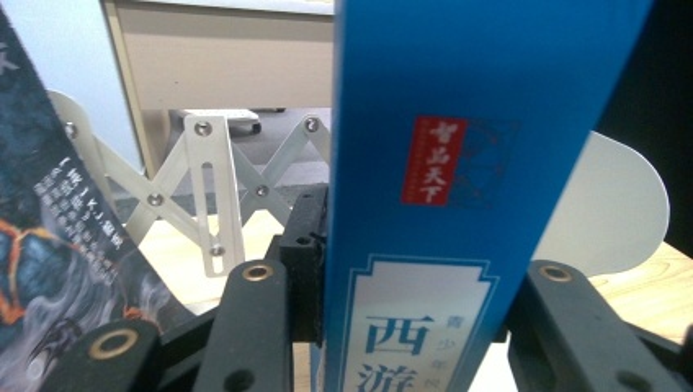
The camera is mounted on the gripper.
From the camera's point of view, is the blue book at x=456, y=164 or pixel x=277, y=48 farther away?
pixel x=277, y=48
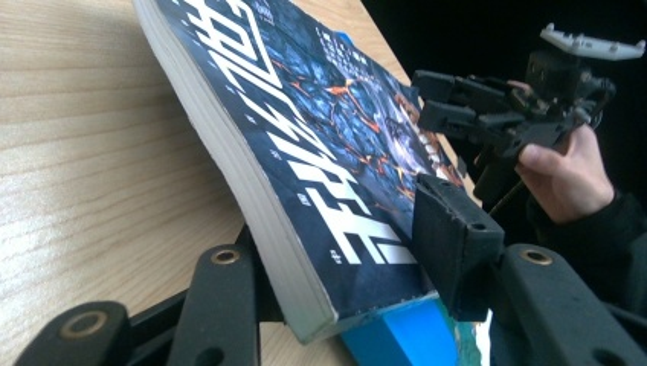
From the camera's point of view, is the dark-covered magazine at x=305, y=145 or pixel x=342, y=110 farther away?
pixel x=342, y=110
